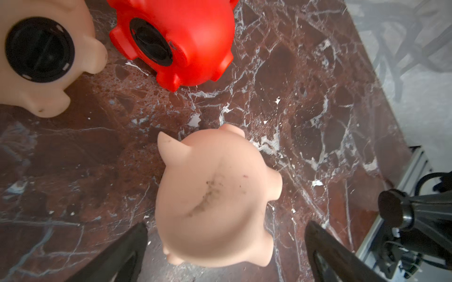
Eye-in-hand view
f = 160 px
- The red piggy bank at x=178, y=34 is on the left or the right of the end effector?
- left
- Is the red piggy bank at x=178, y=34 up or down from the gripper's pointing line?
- up
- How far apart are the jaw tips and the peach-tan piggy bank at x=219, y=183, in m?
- about 0.030 meters
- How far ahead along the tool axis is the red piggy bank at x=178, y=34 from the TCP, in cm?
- about 8.6 centimeters
